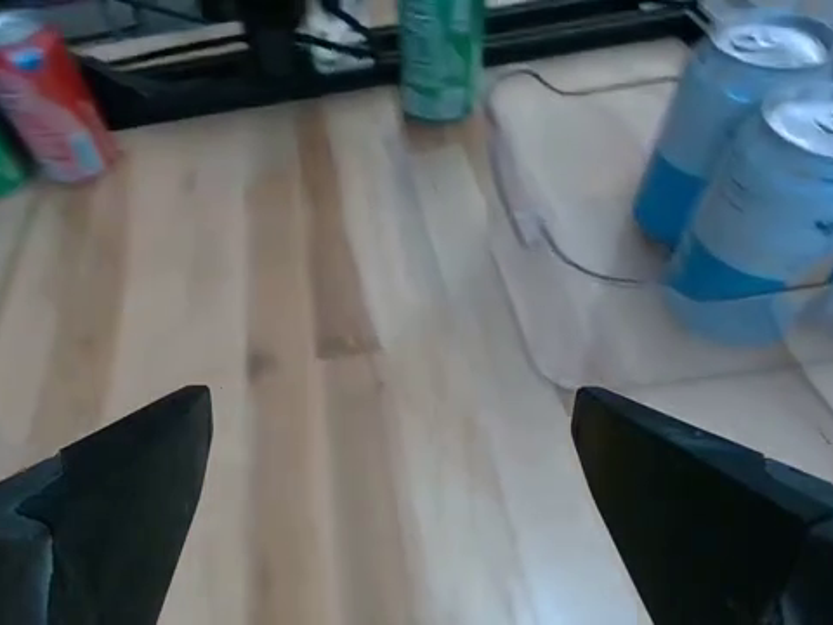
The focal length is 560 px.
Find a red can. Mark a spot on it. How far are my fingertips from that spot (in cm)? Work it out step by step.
Where the fingertips would meet: at (392, 410), depth ≈ 10.9 cm
Red can: at (25, 68), depth ≈ 39.9 cm
Ahead = object depth - fingertip depth = 39.9 - 10.9 = 29.0 cm
Right of the fingertips ≈ -23.6 cm
Down from the fingertips ≈ -19.6 cm
Distance = √(ahead² + right² + down²) = √(29.0² + (-23.6)² + (-19.6)²) = 42.2 cm
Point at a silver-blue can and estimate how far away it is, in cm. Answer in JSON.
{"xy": [792, 205], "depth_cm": 23.7}
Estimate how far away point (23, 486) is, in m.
0.065
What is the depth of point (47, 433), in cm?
33.6
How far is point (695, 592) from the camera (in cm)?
7.5
